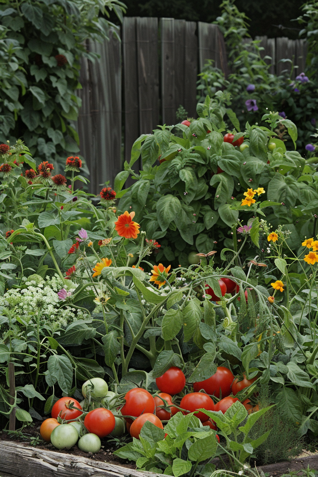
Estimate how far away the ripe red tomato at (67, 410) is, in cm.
298.6
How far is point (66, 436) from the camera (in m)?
2.917
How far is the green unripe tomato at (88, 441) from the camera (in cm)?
292.5
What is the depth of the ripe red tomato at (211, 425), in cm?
302.3
